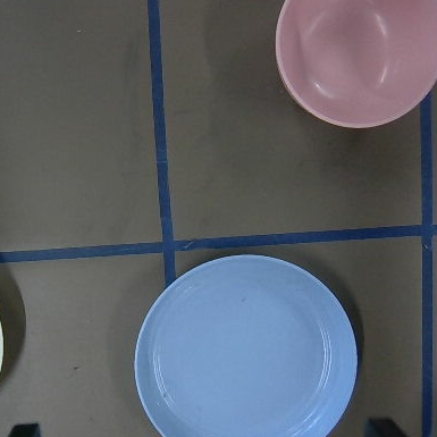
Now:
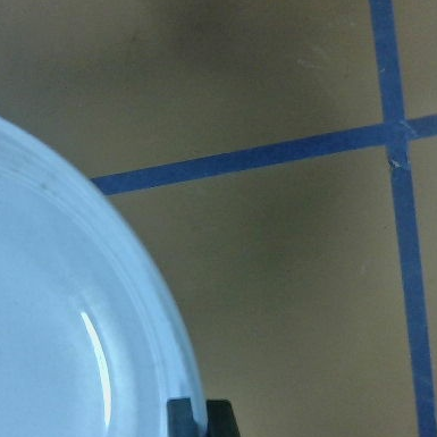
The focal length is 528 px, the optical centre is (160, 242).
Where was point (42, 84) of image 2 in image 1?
[247, 180]
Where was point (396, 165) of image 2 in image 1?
[426, 247]
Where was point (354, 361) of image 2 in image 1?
[393, 351]
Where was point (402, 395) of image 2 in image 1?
[416, 373]
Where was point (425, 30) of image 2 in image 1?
out of view
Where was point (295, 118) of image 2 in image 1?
[378, 217]
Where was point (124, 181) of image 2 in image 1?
[283, 237]
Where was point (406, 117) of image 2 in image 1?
[433, 224]
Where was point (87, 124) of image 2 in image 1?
[268, 205]
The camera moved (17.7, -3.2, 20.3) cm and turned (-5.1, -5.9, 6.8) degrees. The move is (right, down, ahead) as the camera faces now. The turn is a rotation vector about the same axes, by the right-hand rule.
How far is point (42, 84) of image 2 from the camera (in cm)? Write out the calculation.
Same point in image 1: (247, 180)
Lens distortion: small
With the camera's turn undone = (247, 180) rotated by (5.1, 5.9, -6.8) degrees = (295, 116)
Disparity in x = 295 - 42 = 253 px
Pixels from centre = 295 - 160 = 135 px
Depth = (focal length * move right - pixels from centre * move ahead) / disparity = (528 * 17.7 - 135 * 20.3) / 253 = (9345.6 - 2740.5) / 253 = 6605.1 / 253 = 26.1 cm
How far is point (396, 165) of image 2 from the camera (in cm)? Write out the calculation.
Same point in image 1: (426, 247)
Lens distortion: small
With the camera's turn undone = (426, 247) rotated by (5.1, 5.9, -6.8) degrees = (496, 162)
Disparity in x = 496 - 396 = 100 px
Pixels from centre = 496 - 160 = 336 px
Depth = (focal length * move right - pixels from centre * move ahead) / disparity = (528 * 17.7 - 336 * 20.3) / 100 = (9345.6 - 6820.8) / 100 = 2524.8 / 100 = 25.2 cm
